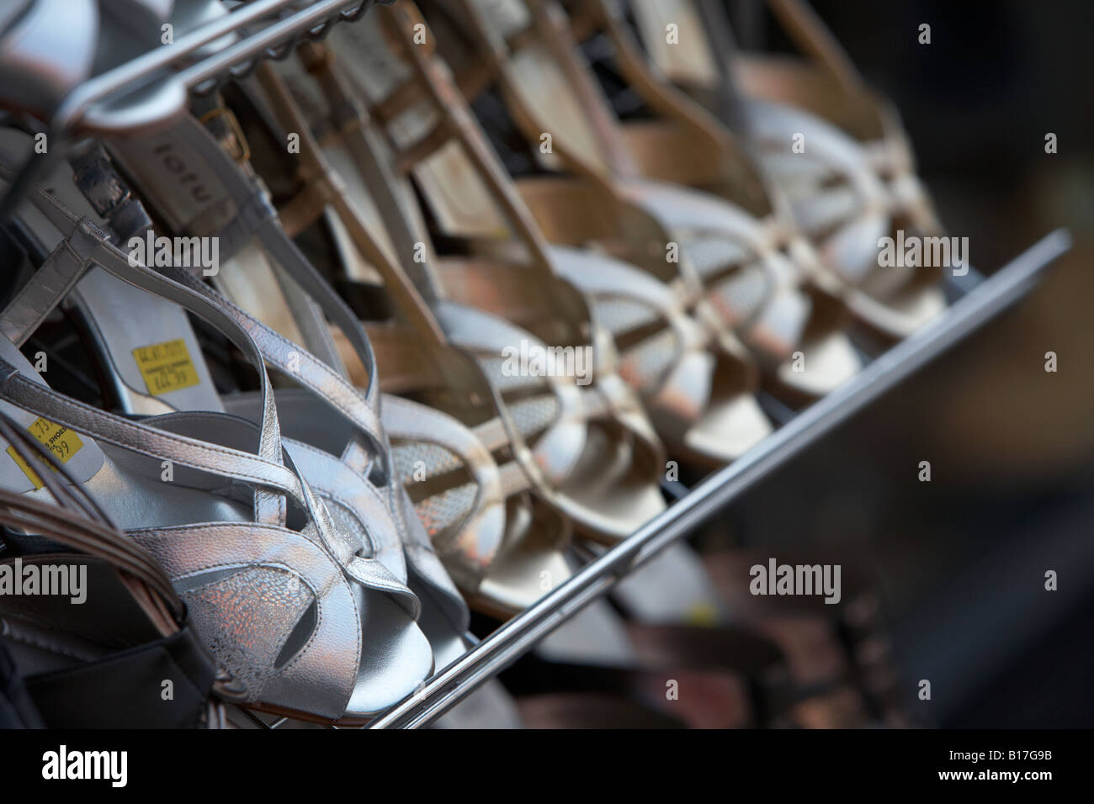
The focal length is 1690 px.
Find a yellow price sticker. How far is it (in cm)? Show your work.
Pixel: (51, 443)
Edges: (20, 468), (70, 430)
Apparent size = √((70 − 20)² + (468 − 430)²) = 63 px
Physical size ≈ 2.3 cm
Distance = focal length × physical size / apparent size = 1690 × 2.3 / 63 = 61.7 cm
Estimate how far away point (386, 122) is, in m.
0.795
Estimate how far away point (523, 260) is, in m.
0.779
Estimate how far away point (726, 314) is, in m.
0.810
